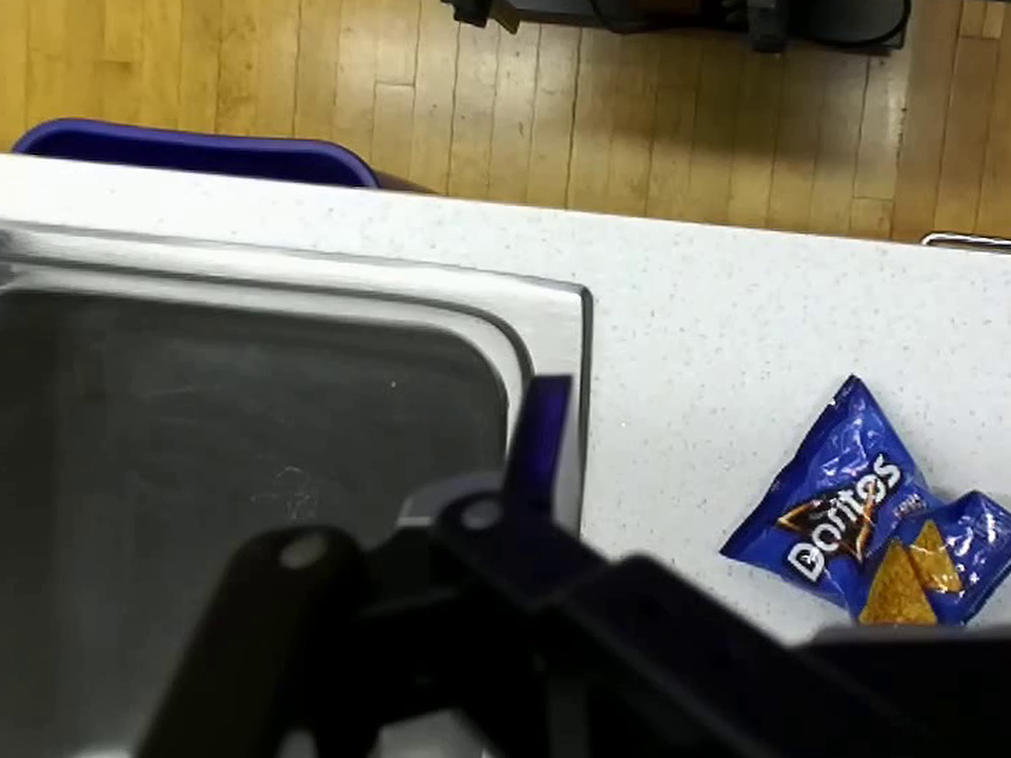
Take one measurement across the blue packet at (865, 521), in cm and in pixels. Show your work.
Actual size ≈ 12.6 cm
Edge pixels: (787, 463), (979, 606)
Size in pixels = √((979 - 787)² + (606 - 463)²) = 239 px
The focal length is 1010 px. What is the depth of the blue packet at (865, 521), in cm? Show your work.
Depth = focal length × actual size / size in pixels = 1010 × 12.6 / 239 = 53.2 cm
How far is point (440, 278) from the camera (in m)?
0.60
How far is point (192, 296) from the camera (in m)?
0.62
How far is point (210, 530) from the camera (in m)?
0.77
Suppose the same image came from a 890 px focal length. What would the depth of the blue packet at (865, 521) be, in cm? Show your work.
Depth = focal length × actual size / size in pixels = 890 × 12.6 / 239 = 46.9 cm
